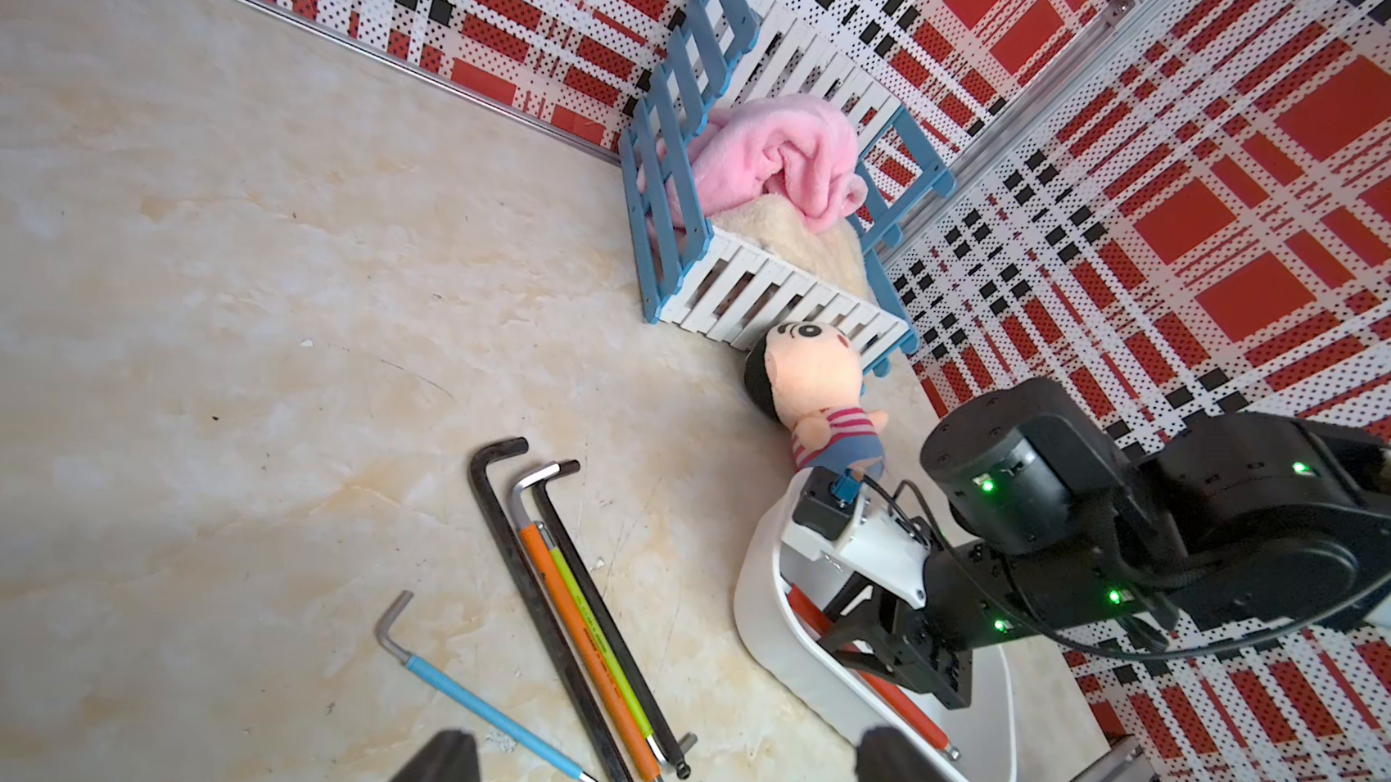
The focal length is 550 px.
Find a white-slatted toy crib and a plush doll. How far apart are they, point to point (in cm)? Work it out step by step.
White-slatted toy crib: at (716, 286), depth ≈ 51.9 cm
Plush doll: at (804, 364), depth ≈ 50.3 cm
Difference in the image plane ≈ 10.6 cm
Depth difference = 51.9 − 50.3 = 1.6 cm
Distance = √(difference in the image plane² + depth difference²) = √(10.6² + 1.6²) = 10.7 cm
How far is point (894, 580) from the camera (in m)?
0.338
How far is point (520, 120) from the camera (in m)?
0.596
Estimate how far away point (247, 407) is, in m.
0.300
